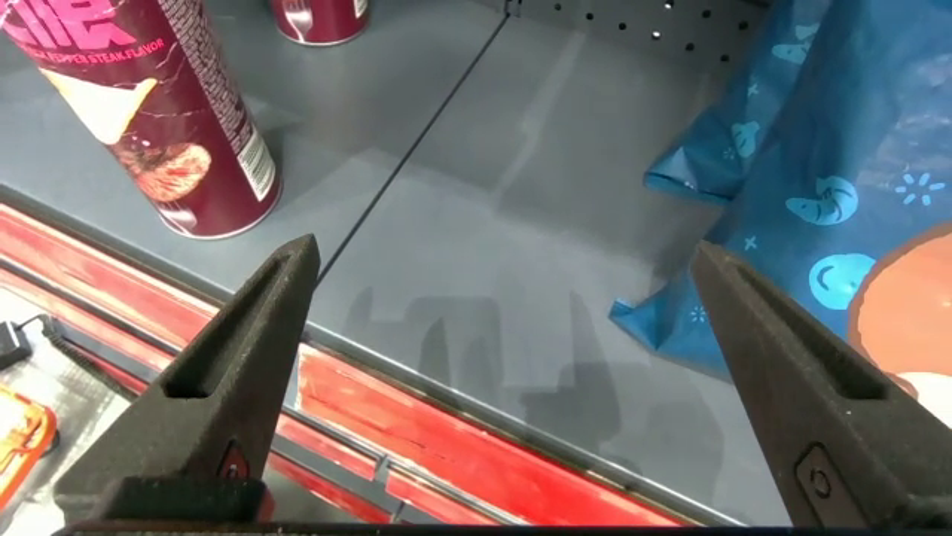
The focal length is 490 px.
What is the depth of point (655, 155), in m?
0.32
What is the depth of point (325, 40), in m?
0.36
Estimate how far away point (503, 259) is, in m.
0.27
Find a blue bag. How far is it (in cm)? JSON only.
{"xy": [702, 168], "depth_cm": 28.4}
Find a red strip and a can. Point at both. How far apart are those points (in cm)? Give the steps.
Red strip: at (494, 469), depth: about 22.6 cm
Can: at (127, 54), depth: about 17.1 cm
Offset across the image: about 21.5 cm
Depth offset = 22.6 - 17.1 = 5.5 cm
Distance = sqrt(offset across the image^2 + depth offset^2) = sqrt(21.5^2 + 5.5^2) = 22.2 cm
